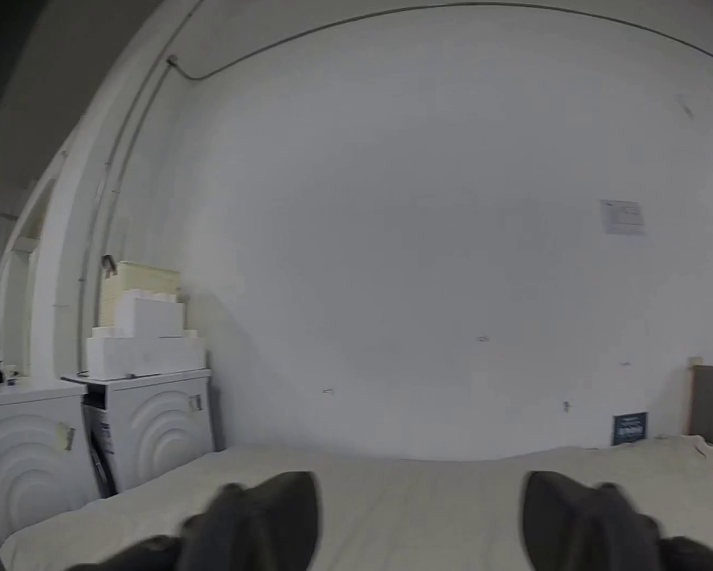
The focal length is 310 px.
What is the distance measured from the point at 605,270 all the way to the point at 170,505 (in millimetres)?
1727

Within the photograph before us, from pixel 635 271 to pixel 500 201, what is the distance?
0.654m

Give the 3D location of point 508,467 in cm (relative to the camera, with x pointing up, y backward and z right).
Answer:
(-60.3, -81.2, 49.5)

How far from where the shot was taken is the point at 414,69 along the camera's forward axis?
1441 millimetres

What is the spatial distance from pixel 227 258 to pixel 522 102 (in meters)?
1.670

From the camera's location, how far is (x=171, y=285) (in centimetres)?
142.8

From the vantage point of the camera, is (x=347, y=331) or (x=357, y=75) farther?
(x=357, y=75)

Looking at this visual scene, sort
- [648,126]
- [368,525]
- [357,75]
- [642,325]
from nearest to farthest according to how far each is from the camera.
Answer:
[368,525] → [642,325] → [648,126] → [357,75]

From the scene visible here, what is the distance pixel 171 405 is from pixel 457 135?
1.692 metres

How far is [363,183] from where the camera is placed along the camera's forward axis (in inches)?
54.23

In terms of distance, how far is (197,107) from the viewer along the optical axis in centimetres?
204.0

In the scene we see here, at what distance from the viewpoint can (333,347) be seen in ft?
4.197

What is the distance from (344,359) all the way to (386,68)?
1576 mm

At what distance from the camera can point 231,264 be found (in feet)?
5.113

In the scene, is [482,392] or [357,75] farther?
[357,75]

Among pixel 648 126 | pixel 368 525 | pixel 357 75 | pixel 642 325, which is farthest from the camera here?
pixel 357 75

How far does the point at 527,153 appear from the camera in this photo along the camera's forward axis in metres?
1.155

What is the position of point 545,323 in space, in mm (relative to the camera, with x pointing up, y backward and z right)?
(-126, -1011, 714)

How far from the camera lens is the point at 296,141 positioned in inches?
61.94

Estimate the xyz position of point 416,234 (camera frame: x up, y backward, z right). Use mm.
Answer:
(215, -1249, 240)

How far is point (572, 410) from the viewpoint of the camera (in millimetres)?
903

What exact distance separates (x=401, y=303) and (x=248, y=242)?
85.7cm

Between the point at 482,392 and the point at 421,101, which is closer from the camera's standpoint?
the point at 482,392
